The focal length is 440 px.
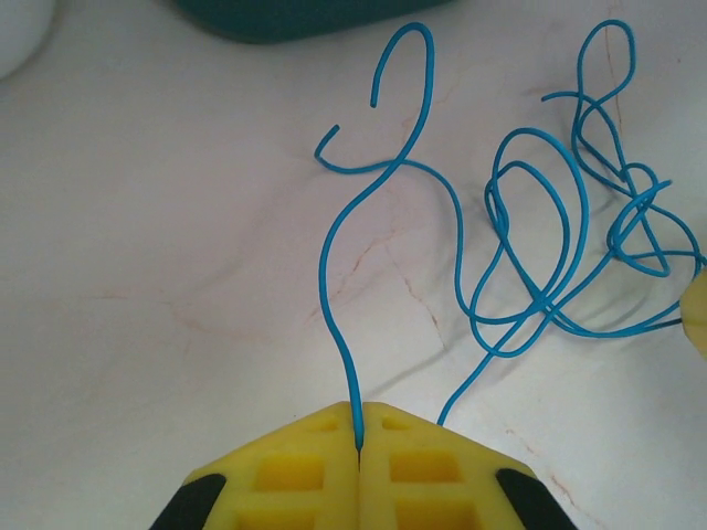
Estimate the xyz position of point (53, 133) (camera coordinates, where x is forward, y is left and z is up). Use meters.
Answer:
(0.136, 0.095, 0.042)

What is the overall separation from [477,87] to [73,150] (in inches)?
5.94

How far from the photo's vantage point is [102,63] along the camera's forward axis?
143mm

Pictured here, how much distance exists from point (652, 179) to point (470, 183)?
0.299 ft

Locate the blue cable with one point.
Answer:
[530,260]

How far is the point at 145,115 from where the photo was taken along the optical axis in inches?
5.66

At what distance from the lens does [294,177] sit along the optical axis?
15.3 centimetres

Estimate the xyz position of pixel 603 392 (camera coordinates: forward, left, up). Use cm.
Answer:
(16.7, -9.7, -5.0)

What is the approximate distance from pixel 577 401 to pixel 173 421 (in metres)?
0.143

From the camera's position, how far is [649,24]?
21.0 centimetres

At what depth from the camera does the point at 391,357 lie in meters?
0.149

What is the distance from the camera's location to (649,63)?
20.6cm

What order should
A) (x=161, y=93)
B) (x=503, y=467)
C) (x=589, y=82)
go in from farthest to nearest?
(x=589, y=82) → (x=161, y=93) → (x=503, y=467)

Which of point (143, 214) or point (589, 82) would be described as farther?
point (589, 82)

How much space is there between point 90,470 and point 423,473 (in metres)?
0.103

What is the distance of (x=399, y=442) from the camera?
0.239 feet

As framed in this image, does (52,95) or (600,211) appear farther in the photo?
(600,211)

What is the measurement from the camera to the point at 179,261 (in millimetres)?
138
